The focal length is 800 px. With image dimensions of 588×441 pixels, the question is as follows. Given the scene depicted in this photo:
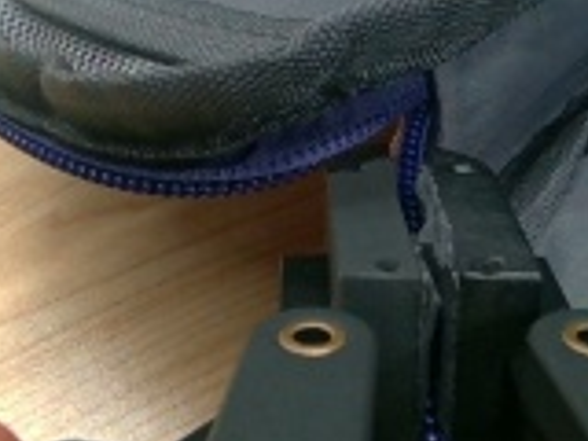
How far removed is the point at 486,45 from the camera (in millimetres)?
132

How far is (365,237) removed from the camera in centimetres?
9.0

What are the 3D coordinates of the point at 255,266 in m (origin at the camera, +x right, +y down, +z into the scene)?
(-0.007, 0.009, 0.156)

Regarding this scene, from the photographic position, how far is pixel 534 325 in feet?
0.255

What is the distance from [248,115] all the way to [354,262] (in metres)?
0.031

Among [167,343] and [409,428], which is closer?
[409,428]

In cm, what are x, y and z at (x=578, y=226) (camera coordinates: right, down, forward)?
(5.8, 0.1, 16.0)

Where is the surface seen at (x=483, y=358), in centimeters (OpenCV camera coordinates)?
(2.0, 1.4, 8.3)

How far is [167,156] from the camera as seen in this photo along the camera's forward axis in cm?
12.8

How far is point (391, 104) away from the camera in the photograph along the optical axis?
11.6cm

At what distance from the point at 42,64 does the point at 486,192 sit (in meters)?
0.078

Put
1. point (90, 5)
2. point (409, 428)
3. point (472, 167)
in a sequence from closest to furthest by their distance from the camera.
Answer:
point (409, 428), point (472, 167), point (90, 5)

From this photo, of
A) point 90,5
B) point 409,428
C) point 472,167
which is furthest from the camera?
point 90,5

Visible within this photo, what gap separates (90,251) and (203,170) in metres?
0.040

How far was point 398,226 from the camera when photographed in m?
0.092

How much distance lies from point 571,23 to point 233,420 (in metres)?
0.117

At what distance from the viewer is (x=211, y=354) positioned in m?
0.147

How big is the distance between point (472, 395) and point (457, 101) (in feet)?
0.206

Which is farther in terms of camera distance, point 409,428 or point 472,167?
point 472,167

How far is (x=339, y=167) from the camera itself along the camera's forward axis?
11.2 centimetres

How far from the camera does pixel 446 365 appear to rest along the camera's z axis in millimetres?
85

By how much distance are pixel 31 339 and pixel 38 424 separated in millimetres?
16
